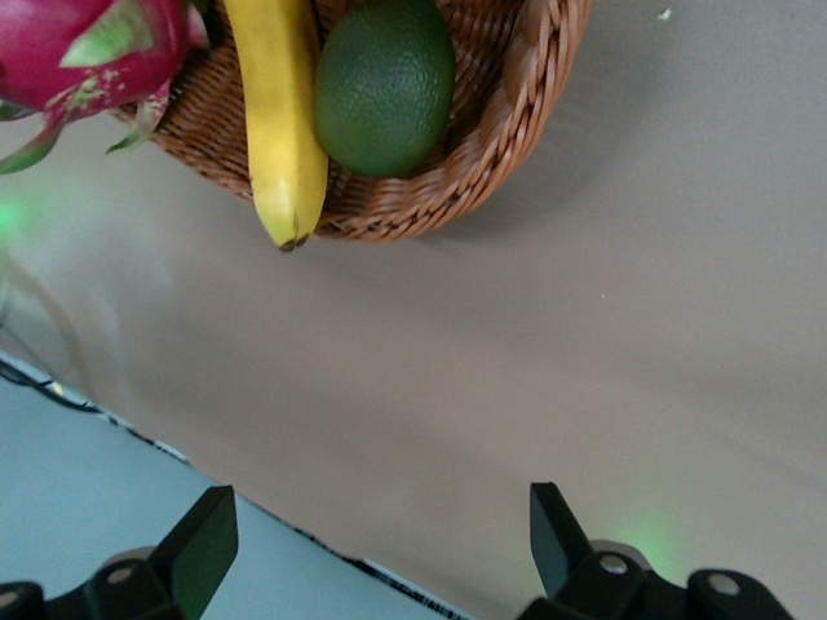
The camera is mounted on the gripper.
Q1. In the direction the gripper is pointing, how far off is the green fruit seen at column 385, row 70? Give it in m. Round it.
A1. Approx. 0.07 m.

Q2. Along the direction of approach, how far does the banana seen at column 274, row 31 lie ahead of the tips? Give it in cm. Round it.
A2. Approx. 9 cm.

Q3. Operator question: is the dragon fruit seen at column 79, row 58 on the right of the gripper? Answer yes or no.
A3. No.

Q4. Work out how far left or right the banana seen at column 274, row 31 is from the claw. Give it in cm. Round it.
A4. Left: 6 cm.

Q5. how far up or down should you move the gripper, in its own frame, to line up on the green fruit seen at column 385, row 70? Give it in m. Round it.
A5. Up: 0.16 m.

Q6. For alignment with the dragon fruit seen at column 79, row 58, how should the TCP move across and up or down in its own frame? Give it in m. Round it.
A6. Left: 0.13 m, up: 0.16 m.

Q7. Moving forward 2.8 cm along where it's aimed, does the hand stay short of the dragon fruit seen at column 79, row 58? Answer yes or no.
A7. Yes.

